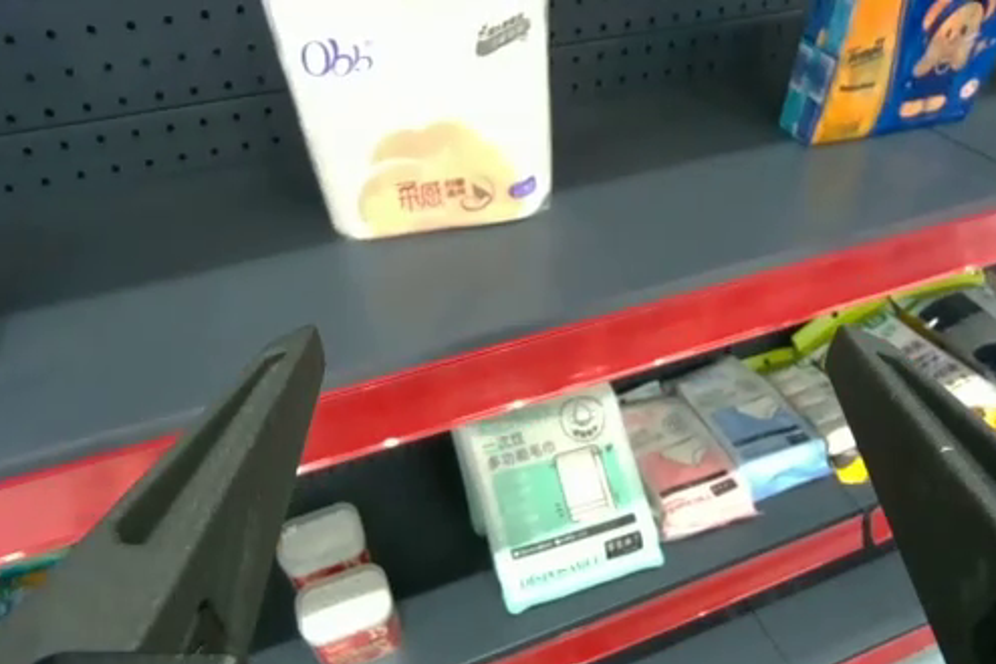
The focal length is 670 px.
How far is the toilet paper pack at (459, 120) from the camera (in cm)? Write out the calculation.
Real size ~ 15.4 cm
Edge pixels: (299, 120), (551, 120)
Size in pixels = 551 - 299 = 252 px
Distance = focal length * real size / size in pixels = 670 * 15.4 / 252 = 40.9 cm
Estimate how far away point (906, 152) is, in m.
0.514
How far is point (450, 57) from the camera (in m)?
0.373
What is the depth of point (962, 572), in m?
0.097
